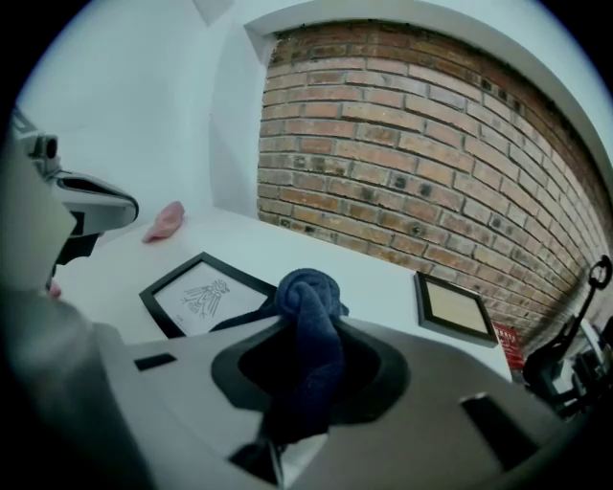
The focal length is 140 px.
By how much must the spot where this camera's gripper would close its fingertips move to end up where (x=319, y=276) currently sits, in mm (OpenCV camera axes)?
(14, -27, 14)

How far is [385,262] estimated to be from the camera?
0.258m

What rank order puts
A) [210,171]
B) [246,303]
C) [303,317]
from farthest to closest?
[210,171] > [246,303] > [303,317]

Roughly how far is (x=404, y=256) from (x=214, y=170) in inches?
26.98

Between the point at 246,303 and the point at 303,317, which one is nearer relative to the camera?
the point at 303,317

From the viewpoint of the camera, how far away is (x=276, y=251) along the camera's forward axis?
244 millimetres

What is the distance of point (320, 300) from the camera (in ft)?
0.322

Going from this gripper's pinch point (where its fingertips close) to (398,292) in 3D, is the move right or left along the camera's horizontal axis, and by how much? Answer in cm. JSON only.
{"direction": "right", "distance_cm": 13.8}

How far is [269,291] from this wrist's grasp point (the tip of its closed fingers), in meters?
0.066

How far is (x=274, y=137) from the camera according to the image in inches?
17.22

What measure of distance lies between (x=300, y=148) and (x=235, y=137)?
8.91 inches

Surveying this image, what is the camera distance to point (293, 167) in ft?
1.515

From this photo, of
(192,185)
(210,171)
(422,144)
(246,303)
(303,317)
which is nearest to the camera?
(303,317)

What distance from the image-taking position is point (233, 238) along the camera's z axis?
258 mm

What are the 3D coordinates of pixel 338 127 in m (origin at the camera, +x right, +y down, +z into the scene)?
(0.080, -0.350, 0.358)

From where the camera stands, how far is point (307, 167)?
1.460 ft

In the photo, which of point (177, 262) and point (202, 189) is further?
point (202, 189)

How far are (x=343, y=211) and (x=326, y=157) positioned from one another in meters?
0.181

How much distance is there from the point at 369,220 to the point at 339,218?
9.8 cm

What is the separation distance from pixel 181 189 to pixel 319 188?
42.3 centimetres

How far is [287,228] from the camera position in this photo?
57.8cm

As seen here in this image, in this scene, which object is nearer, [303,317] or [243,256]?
[303,317]

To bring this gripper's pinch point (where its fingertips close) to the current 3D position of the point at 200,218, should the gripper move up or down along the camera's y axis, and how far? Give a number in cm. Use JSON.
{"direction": "up", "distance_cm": 12.2}

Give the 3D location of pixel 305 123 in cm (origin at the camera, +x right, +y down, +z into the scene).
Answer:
(-2.2, -39.0, 38.4)

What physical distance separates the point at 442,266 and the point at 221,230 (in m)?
0.664

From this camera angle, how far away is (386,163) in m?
0.355

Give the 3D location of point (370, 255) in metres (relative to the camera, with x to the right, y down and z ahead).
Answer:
(0.207, 0.036, 0.491)
